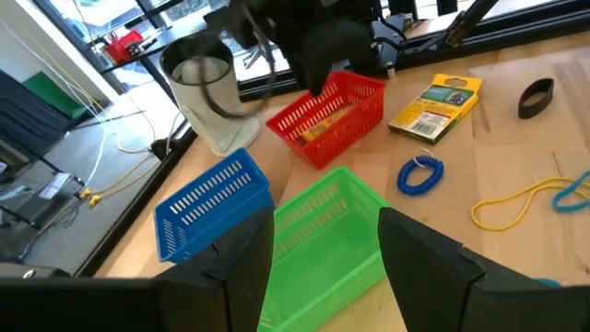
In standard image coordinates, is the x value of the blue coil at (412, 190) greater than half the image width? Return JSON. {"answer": "yes"}
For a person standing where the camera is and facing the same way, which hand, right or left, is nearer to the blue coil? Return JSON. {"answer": "right"}
